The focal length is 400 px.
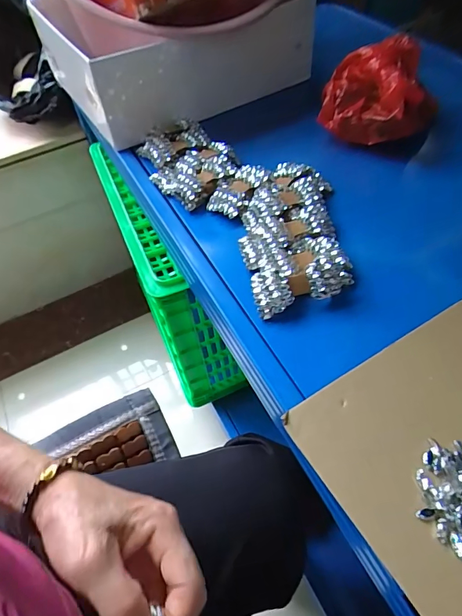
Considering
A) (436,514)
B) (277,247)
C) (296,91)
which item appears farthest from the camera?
(296,91)

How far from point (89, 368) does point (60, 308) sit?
26.3cm

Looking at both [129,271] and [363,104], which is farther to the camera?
[129,271]

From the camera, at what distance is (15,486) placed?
252 mm

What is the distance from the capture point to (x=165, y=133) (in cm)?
56.3

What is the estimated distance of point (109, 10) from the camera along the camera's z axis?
52.6cm

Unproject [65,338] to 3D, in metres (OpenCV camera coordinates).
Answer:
(-0.494, 0.091, 1.209)

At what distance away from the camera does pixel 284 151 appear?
21.39 inches

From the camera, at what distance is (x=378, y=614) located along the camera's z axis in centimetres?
70.7

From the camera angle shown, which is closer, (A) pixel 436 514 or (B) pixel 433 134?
(A) pixel 436 514

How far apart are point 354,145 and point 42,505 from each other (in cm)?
55.0

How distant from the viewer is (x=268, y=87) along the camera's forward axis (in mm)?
680

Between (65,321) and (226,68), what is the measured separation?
2.949ft

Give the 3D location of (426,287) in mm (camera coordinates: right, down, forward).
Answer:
(198, -20, 408)

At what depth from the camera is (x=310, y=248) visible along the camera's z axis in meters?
0.42

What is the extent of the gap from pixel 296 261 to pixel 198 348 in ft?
1.28

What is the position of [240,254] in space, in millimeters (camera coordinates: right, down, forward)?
(10, -57, 437)

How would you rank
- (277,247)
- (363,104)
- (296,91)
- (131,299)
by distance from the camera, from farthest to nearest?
1. (131,299)
2. (296,91)
3. (363,104)
4. (277,247)

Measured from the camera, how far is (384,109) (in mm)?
518

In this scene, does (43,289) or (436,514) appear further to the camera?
(43,289)

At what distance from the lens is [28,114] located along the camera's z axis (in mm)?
920

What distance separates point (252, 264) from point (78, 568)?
301mm

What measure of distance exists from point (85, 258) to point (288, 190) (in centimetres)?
93.6
